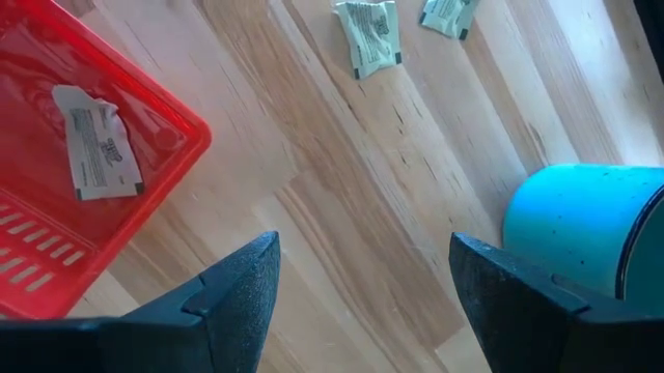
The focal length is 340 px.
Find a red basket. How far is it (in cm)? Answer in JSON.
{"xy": [65, 234], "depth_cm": 18.8}
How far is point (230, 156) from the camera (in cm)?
20.6
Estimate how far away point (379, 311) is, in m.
0.24
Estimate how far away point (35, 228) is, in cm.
17.9
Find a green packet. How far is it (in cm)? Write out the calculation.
Pixel: (369, 22)
Opposite edges: (348, 41), (397, 27)
Span in pixels = √((397 − 348)² + (41 − 27)²) = 51 px
True span ≈ 3.2 cm
Depth = focal length × true span / span in pixels = 340 × 3.2 / 51 = 21.3 cm
